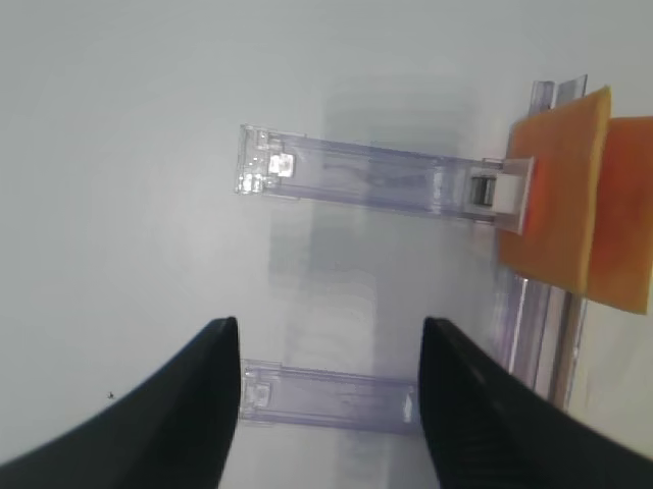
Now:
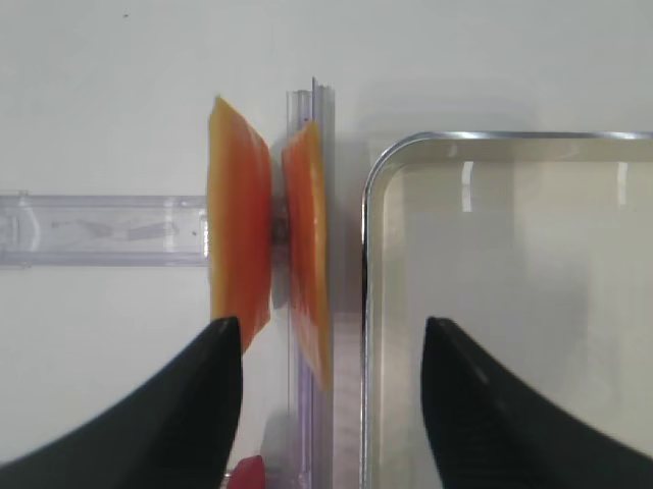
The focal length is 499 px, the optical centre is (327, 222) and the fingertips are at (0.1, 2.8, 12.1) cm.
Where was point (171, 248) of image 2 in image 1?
[425, 199]
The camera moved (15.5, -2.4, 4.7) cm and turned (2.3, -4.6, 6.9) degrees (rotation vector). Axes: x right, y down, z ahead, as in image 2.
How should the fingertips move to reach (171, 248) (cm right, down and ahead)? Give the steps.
In image 1: (425, 199)
Lens distortion: small
Corrected for the turn = (425, 199) rotated by (-2.3, 4.6, -6.9) degrees = (465, 205)
Parallax in x = 465 - 171 = 294 px
Pixels from centre = 465 - 327 = 138 px
Depth = (focal length × move right - pixels from centre × move ahead) / parallax = (499 × 15.5 - 138 × 4.7) / 294 = (7734.5 - 648.6) / 294 = 7085.9 / 294 = 24.1 cm
Right of the camera = (x - centre x) × depth / focal length = (171 - 327) × 24.1 / 499 = -7.5 cm
Down from the camera = (y - centre y) × depth / focal length = (248 - 222) × 24.1 / 499 = 1.3 cm
Offset = (right, down, depth) - fingertips = (-7.5, 1.3, 24.1) - (0.1, 2.8, 12.1) = (-7.6, -1.5, 12.0) cm
Is that point where the fingertips would close? no
